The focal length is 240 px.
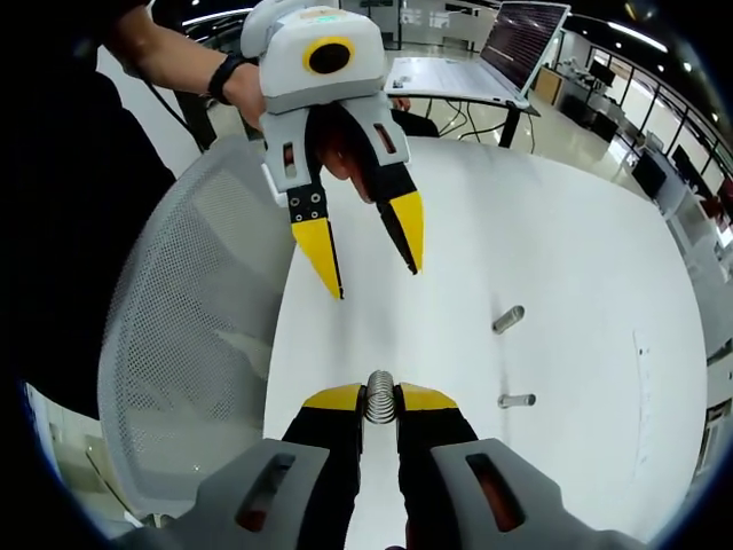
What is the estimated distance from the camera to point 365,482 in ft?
0.610

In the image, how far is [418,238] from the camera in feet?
0.468

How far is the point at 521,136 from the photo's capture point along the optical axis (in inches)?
73.06

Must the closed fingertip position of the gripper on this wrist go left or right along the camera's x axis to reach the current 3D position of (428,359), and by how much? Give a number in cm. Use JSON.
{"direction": "right", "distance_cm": 5.3}

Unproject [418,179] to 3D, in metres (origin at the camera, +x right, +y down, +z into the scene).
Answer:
(0.072, -0.173, 0.390)

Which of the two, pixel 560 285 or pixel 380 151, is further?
pixel 560 285

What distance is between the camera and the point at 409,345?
0.848 feet

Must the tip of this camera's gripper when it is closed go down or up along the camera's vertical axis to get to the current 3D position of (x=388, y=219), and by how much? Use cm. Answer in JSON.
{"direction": "up", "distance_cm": 9.8}

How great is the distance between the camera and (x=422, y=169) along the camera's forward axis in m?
0.405

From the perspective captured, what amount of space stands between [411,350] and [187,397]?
28.1cm

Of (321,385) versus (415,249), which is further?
(321,385)

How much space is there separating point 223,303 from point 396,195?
0.869 ft

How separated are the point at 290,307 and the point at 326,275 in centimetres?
17.4

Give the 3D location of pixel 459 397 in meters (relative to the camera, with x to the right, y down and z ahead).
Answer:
(0.089, 0.126, 0.228)

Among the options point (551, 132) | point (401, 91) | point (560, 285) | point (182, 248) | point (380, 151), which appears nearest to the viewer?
point (380, 151)

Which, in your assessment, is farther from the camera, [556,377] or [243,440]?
[243,440]

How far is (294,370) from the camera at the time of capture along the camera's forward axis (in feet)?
0.813

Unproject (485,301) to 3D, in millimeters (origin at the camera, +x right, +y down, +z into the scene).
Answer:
(134, 28, 279)

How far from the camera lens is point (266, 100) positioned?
106 millimetres

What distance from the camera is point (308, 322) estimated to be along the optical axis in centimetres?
27.5

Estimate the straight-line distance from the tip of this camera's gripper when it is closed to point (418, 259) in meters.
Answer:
0.079

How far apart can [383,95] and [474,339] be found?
25.7 centimetres

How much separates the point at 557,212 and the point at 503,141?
0.322m

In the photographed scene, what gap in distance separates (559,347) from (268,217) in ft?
1.467

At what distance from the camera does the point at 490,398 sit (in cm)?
22.4

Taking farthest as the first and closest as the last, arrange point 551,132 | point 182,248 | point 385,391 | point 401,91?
point 551,132
point 401,91
point 182,248
point 385,391

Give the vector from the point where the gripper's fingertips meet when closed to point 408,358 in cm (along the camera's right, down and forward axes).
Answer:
(3.0, 2.3, 12.6)
